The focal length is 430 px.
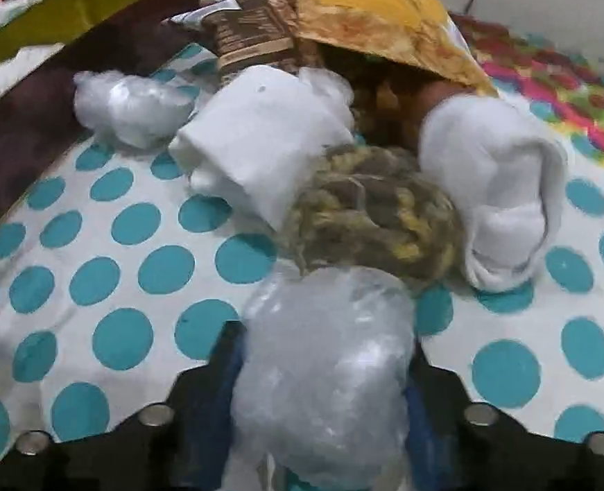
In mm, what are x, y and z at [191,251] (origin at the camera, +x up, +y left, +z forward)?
(-3, 45, 169)

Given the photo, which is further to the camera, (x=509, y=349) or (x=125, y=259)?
(x=125, y=259)

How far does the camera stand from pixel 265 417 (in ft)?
0.293

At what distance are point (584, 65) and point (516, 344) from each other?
0.256m

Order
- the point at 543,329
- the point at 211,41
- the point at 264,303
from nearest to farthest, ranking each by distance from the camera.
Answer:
the point at 264,303
the point at 543,329
the point at 211,41

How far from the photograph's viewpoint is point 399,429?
0.091 meters

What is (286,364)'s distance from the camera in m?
0.095

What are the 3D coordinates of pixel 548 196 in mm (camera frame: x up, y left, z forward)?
(15, -81, 123)

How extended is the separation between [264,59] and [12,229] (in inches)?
6.18

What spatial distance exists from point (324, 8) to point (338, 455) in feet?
0.501

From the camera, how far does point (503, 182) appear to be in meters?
0.116

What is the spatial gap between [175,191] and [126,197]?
0.026 metres

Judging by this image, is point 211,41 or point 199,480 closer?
point 199,480

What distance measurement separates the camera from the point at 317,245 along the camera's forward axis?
0.113 metres

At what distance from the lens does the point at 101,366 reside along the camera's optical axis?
5.41 inches

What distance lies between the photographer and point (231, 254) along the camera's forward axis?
166 mm

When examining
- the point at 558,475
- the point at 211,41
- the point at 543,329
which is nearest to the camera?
the point at 558,475

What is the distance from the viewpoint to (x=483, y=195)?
0.117 metres

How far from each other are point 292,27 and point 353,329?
0.537 feet

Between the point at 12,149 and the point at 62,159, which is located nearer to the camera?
the point at 12,149

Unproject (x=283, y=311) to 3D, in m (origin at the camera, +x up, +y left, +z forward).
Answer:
(-0.016, 0.005, 0.106)

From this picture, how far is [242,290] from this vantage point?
6.10 inches

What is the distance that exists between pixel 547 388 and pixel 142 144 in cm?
21.1
